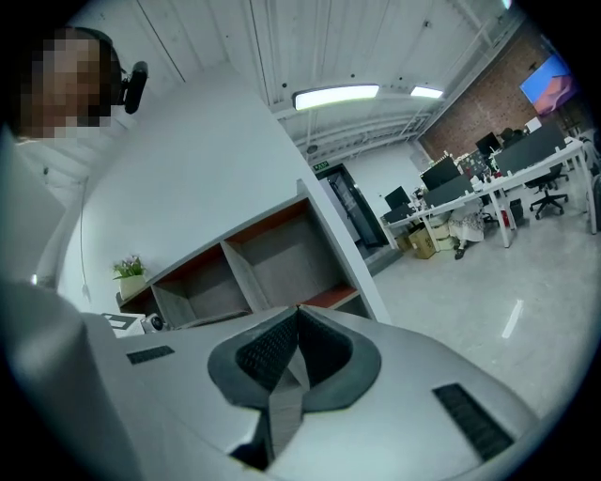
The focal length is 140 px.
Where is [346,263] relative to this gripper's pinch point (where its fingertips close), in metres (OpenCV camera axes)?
(0.117, 0.013, 0.234)

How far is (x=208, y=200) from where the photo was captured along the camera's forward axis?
480 millimetres

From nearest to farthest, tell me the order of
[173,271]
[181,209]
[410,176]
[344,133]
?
[173,271] → [181,209] → [344,133] → [410,176]

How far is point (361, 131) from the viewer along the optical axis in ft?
8.06

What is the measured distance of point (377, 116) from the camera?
7.507 ft

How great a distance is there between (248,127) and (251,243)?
53.4cm

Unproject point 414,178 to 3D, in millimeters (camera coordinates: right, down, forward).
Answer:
(3378, -1773, 3394)

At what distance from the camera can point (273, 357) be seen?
74 millimetres

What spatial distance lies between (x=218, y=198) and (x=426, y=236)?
120.52 inches

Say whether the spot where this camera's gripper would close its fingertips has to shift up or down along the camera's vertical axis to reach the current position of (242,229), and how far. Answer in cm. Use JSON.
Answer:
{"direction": "up", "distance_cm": 7.2}

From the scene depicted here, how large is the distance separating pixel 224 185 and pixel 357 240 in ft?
13.03

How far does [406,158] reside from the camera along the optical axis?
348.1 cm

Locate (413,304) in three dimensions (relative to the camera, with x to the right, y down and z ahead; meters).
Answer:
(1.376, 0.833, 1.375)

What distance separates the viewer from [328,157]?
3.17 metres

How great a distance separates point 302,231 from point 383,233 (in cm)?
342.5

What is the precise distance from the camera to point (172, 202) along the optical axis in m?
0.48

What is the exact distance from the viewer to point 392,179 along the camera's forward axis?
340.4 centimetres

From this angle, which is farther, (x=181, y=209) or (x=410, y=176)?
(x=410, y=176)

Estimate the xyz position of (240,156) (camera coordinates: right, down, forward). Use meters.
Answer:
(-0.248, -0.330, 0.507)

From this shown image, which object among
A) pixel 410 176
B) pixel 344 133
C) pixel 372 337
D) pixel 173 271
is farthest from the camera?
pixel 410 176

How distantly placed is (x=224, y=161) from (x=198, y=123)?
37.7cm

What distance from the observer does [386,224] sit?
3.16m

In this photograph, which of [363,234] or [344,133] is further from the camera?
[363,234]

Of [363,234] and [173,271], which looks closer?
[173,271]

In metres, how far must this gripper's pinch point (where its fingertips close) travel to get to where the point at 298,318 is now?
0.01

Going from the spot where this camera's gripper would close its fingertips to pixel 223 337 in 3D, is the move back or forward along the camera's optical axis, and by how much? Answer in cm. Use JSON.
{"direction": "back", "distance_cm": 4.6}

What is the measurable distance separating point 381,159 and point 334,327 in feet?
15.47
